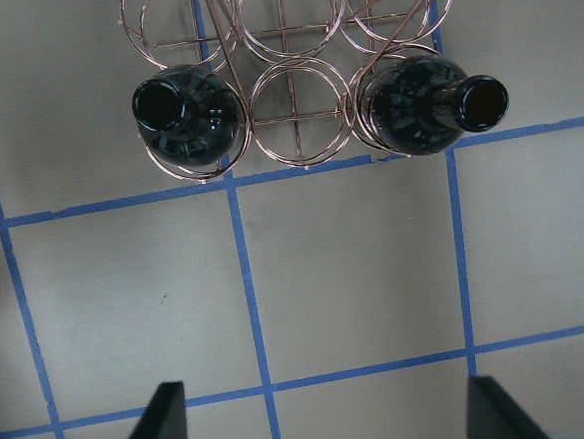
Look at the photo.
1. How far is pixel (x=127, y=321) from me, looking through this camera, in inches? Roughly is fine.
20 inches
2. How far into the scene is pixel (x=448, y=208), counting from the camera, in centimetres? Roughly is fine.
50 centimetres
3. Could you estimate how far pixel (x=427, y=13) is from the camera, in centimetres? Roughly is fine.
47 centimetres
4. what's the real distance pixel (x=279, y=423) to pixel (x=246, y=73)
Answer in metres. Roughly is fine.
0.39 metres
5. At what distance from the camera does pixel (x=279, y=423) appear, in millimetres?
540 millimetres
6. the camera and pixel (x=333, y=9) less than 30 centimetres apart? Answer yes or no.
no
